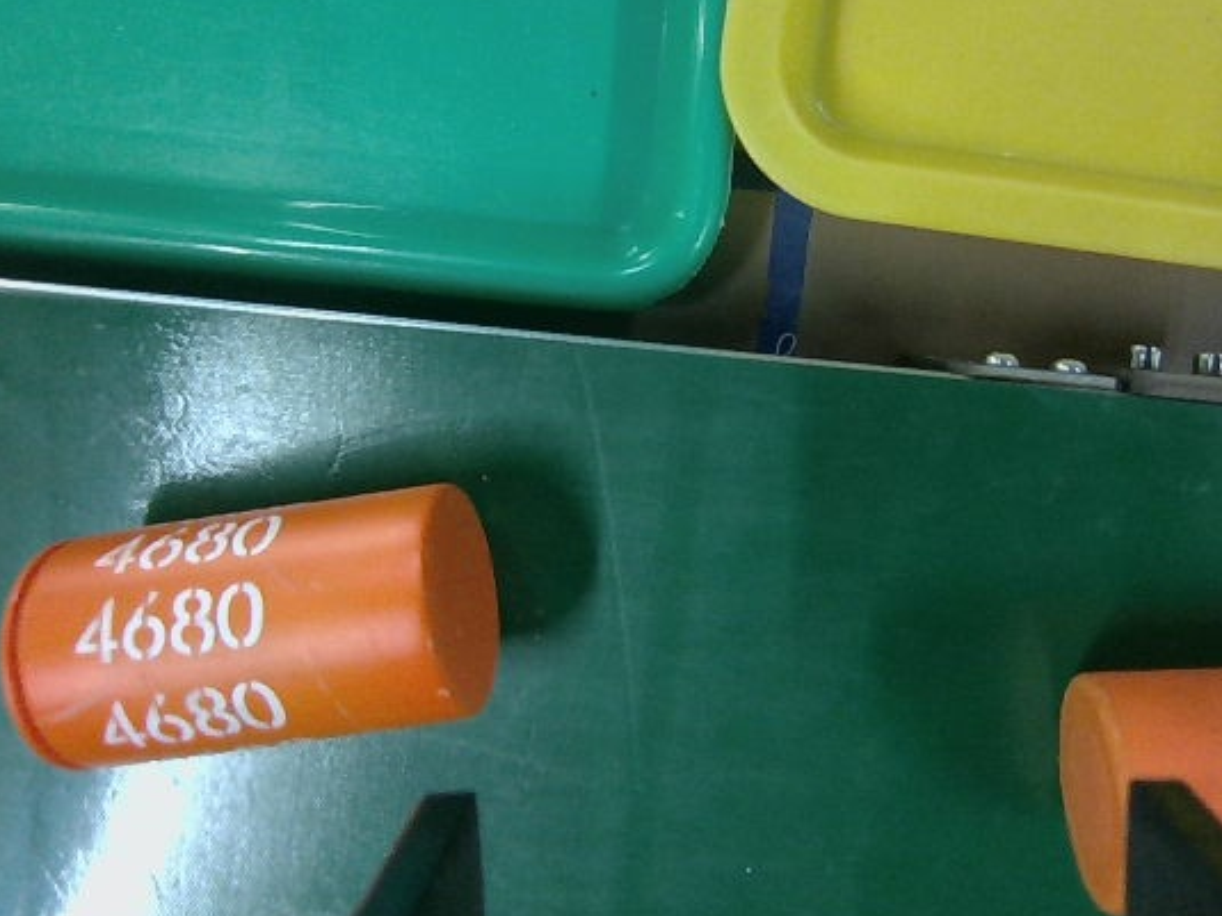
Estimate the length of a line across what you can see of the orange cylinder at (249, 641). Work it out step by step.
Actual size ≈ 4.4 cm
Opposite edges: (231, 514), (264, 742)
Size in pixels = √((264 - 231)² + (742 - 514)²) = 230 px
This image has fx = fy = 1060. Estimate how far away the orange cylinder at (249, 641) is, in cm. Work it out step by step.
Depth = focal length × actual size / size in pixels = 1060 × 4.4 / 230 = 20.3 cm
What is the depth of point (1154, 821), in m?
0.135
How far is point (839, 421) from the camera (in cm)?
22.2
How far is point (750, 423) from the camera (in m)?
0.222
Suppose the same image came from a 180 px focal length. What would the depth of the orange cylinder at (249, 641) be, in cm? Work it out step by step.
Depth = focal length × actual size / size in pixels = 180 × 4.4 / 230 = 3.4 cm
